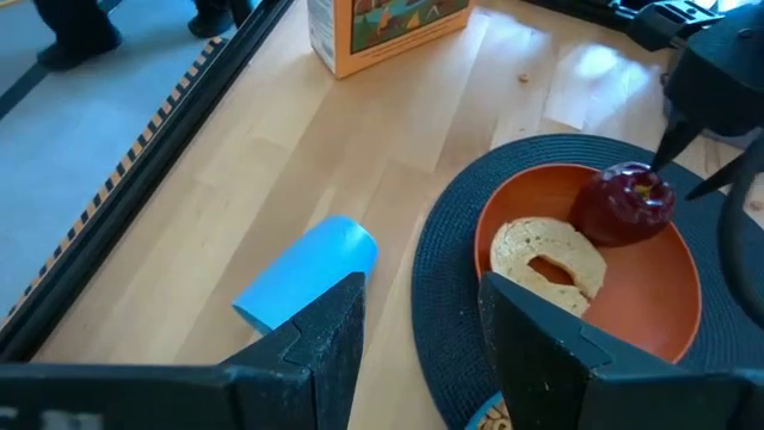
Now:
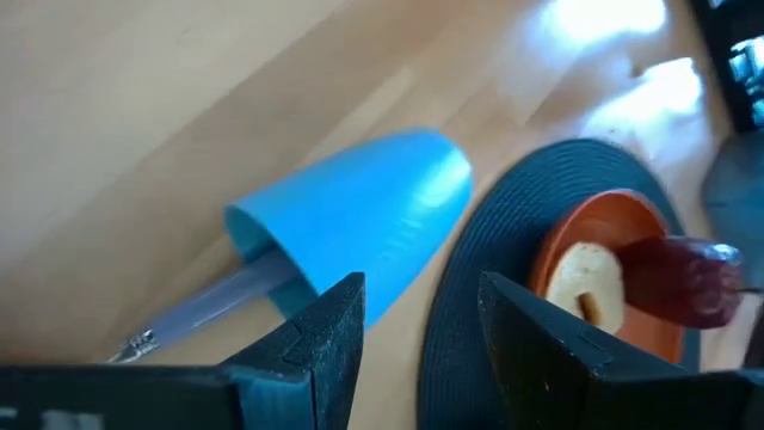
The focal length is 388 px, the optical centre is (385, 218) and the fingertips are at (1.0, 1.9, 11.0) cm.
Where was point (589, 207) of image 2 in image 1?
[499, 194]
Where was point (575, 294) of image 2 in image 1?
[525, 263]
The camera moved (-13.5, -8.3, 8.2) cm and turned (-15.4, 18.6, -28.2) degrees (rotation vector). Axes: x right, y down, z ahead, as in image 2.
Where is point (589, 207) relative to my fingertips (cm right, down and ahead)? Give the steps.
In image 1: (499, 194)
Lens distortion: small
With the camera's turn undone = (499, 194) rotated by (15.4, -18.6, 28.2) degrees = (399, 119)
Disparity in x = 399 - 589 = -190 px
Pixels from centre = 399 - 385 = 14 px
Depth = (focal length * move right - pixels from centre * move ahead) / disparity = (388 * (-13.5) - 14 * 8.2) / (-190) = (-5238 - 114.8) / (-190) = -5352.8 / (-190) = 28.2 cm
Right of the camera = (x - centre x) * depth / focal length = (589 - 385) * 28.2 / 388 = 14.8 cm
Down from the camera = (y - centre y) * depth / focal length = (207 - 218) * 28.2 / 388 = -0.8 cm
Offset = (right, down, depth) - fingertips = (14.8, -0.8, 28.2) - (1.0, 1.9, 11.0) = (13.8, -2.7, 17.2) cm
Would the fingertips close on that exact spot? no
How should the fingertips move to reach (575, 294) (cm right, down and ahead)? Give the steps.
In image 1: (525, 263)
Lens distortion: small
With the camera's turn undone = (525, 263) rotated by (15.4, -18.6, 28.2) degrees = (386, 189)
Disparity in x = 386 - 575 = -189 px
Pixels from centre = 386 - 385 = 1 px
Depth = (focal length * move right - pixels from centre * move ahead) / disparity = (388 * (-13.5) - 1 * 8.2) / (-189) = (-5238 - 8.2) / (-189) = -5246.2 / (-189) = 27.8 cm
Right of the camera ≈ 13.8 cm
Down from the camera ≈ 5.5 cm
Offset = (right, down, depth) - fingertips = (13.8, 5.5, 27.8) - (1.0, 1.9, 11.0) = (12.8, 3.6, 16.8) cm
Would the fingertips close on that exact spot? no
